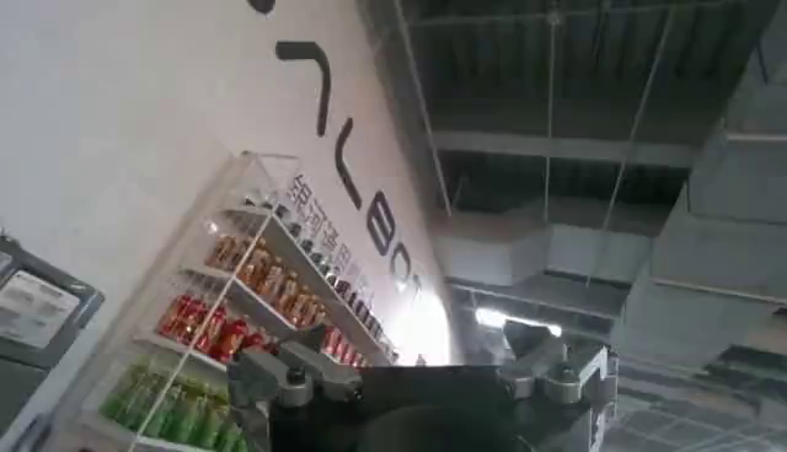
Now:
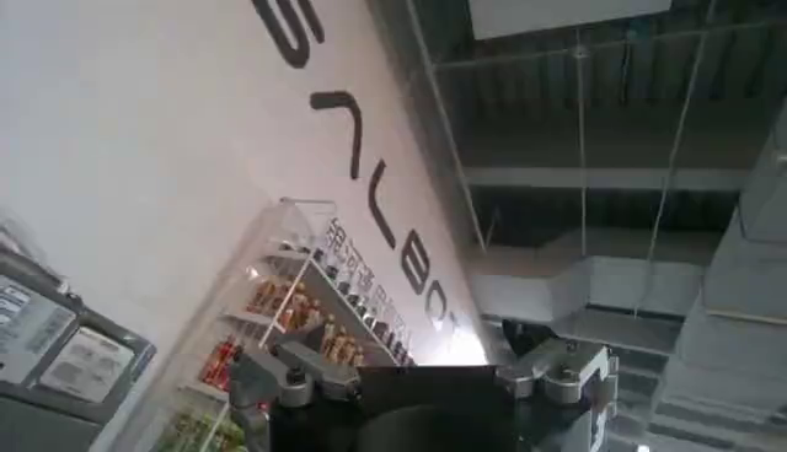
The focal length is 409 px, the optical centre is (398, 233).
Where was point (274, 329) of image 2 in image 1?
[234, 284]
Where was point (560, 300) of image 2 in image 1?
[519, 265]
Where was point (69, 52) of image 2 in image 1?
out of view
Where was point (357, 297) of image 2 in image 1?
[320, 256]
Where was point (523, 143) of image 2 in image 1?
[493, 108]
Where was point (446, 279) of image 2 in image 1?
[411, 241]
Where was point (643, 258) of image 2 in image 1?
[599, 228]
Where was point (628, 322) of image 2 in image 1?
[581, 288]
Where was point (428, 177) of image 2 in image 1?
[397, 138]
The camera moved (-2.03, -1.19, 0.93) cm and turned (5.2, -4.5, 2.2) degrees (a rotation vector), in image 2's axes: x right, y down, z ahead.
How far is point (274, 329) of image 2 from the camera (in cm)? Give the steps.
Same point in image 1: (234, 284)
Lens distortion: small
Without the rotation = (234, 284) rotated by (-5.2, 4.5, -2.2) degrees = (271, 326)
Shift in x = 271 - 274 = -3 px, too small to triangulate
Depth ≈ 169.4 cm
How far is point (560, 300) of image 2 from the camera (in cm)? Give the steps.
Same point in image 1: (519, 265)
Lens distortion: small
Without the rotation = (519, 265) rotated by (-5.2, 4.5, -2.2) degrees = (558, 299)
Shift in x = 558 - 560 = -2 px, too small to triangulate
Depth ≈ 468.6 cm
